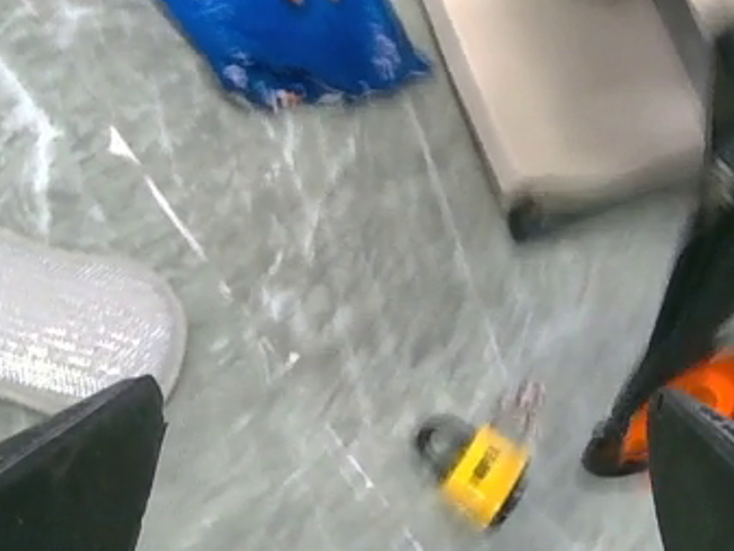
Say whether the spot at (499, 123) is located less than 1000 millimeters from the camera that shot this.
Yes
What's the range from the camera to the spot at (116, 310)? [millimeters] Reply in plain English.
The spot at (116, 310) has a depth from the camera of 452 millimeters.
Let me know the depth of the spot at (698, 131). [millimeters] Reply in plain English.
The spot at (698, 131) lies at roughly 704 millimeters from the camera.
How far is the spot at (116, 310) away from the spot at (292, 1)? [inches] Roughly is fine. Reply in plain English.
The vector from the spot at (116, 310) to the spot at (292, 1) has a length of 10 inches.
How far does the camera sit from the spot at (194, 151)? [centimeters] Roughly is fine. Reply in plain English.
From the viewpoint of this photo, the spot at (194, 151) is 53 centimeters away.
